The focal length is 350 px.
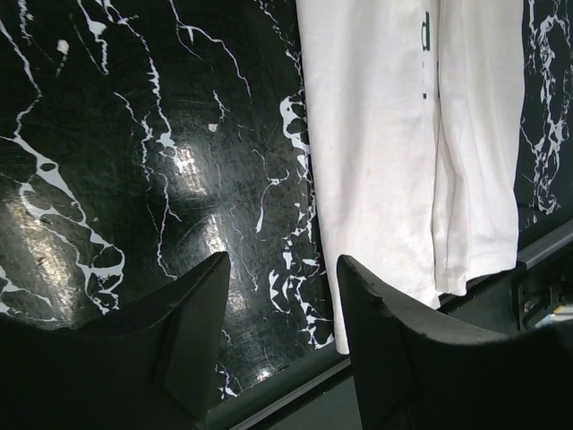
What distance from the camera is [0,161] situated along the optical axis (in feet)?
0.60

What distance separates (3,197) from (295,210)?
0.18 metres

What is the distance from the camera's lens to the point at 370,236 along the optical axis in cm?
29.2

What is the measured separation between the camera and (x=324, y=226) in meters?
0.27

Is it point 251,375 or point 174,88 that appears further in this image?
point 251,375

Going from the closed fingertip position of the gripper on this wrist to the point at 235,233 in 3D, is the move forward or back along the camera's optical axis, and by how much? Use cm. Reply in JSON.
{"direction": "forward", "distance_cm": 9.9}

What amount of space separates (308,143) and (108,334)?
0.714 ft

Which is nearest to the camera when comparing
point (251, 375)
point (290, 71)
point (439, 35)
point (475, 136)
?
point (290, 71)

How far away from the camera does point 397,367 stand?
74 mm

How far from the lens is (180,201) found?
228mm

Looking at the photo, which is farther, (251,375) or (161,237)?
(251,375)

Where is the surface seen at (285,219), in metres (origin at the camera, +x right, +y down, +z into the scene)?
(-0.002, 0.001, 0.263)

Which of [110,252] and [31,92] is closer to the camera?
[31,92]

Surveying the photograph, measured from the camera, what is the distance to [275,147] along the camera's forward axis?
0.821ft

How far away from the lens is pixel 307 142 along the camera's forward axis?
0.26m

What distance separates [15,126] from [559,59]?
49.7 cm

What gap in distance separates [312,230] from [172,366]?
0.20m

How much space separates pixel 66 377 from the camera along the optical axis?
0.155ft

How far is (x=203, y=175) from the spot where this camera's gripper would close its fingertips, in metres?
0.11

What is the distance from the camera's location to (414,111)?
0.29 metres

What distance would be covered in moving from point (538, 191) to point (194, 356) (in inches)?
17.42

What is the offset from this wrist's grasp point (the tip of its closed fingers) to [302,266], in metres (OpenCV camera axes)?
(0.013, 0.019, 0.127)

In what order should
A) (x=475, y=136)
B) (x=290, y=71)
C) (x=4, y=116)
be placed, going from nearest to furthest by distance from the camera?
(x=4, y=116)
(x=290, y=71)
(x=475, y=136)

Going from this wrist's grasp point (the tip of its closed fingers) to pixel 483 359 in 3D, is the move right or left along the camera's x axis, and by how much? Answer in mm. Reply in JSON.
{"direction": "right", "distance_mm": 27}

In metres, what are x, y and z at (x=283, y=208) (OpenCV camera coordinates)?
(-0.003, -0.007, 0.261)

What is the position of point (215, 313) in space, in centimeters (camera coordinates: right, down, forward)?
(-2.6, 3.4, 12.5)

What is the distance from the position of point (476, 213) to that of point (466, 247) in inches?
1.63
